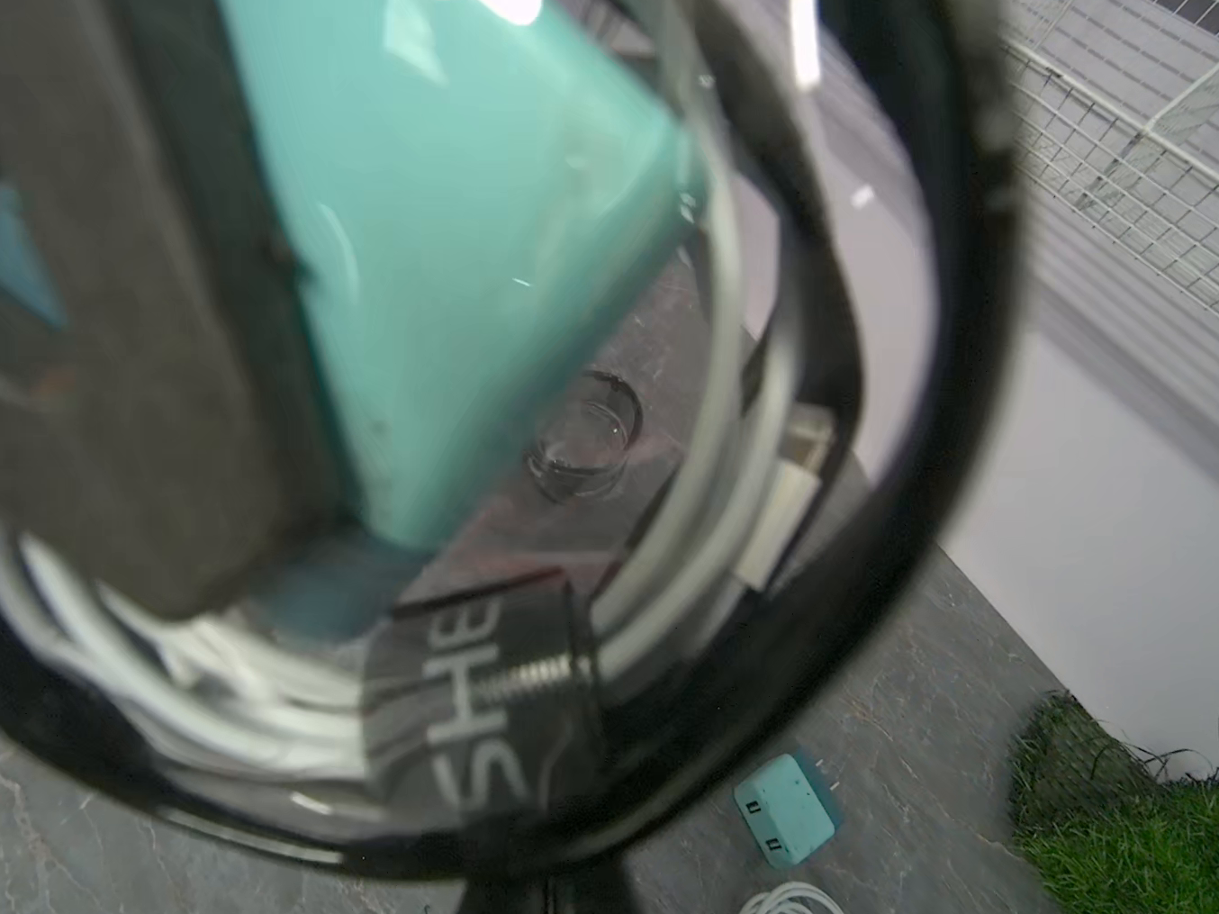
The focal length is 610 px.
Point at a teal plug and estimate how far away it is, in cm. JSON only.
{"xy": [785, 804], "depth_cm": 33.0}
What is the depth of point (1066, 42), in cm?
43.0
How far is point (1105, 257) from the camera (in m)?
0.442
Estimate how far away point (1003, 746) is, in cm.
44.0
